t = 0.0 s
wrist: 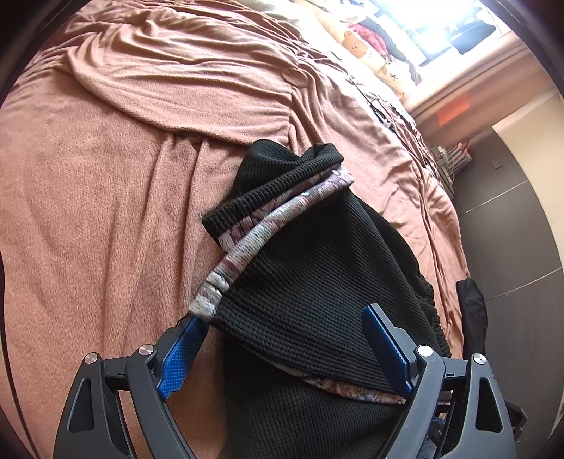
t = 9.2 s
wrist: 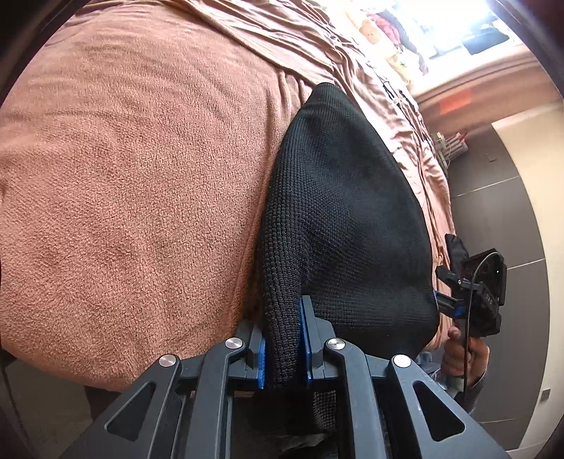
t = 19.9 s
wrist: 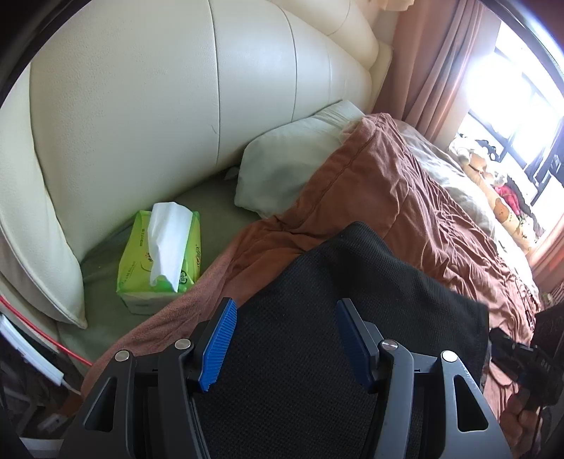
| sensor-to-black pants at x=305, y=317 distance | 15.5cm |
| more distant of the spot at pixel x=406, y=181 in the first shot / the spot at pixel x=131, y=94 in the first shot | the spot at pixel x=406, y=181 in the first shot |
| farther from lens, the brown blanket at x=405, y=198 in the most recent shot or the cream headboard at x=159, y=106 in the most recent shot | the brown blanket |
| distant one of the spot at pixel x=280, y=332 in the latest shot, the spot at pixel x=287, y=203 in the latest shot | the spot at pixel x=287, y=203 in the latest shot |
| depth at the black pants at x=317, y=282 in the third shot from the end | 12.6cm |
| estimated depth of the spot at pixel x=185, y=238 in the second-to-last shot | 10.7cm |
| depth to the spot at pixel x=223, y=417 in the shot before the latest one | 4.3cm |
